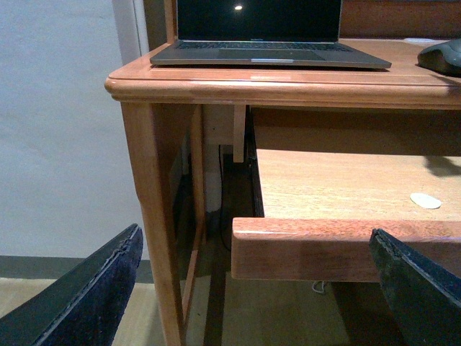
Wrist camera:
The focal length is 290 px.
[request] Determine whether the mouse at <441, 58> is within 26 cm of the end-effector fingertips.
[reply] nope
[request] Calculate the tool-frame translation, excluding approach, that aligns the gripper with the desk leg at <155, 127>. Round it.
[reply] left: 10 cm, down: 5 cm
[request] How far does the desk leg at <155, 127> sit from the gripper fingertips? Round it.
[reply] 27 cm
